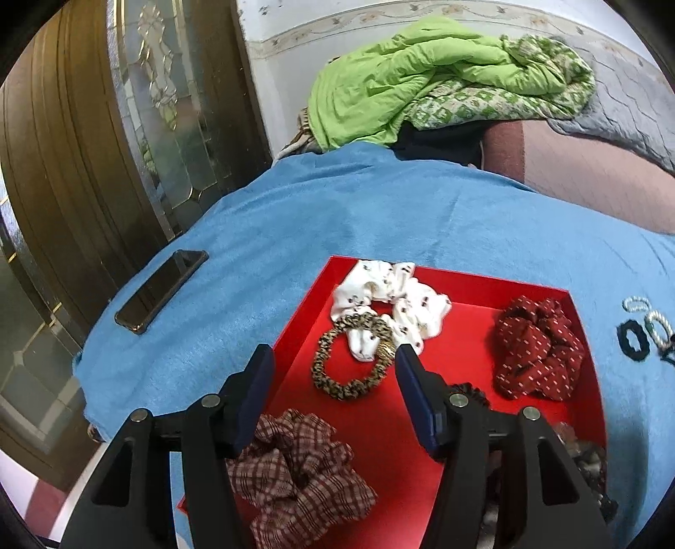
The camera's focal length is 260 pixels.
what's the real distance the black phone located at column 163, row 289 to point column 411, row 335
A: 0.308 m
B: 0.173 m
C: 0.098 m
A
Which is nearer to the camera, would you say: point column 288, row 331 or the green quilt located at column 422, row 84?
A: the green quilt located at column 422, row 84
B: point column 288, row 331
B
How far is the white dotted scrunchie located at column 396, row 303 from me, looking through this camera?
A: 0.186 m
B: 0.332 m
A
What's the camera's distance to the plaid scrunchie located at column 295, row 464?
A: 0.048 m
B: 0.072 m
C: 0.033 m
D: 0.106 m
D
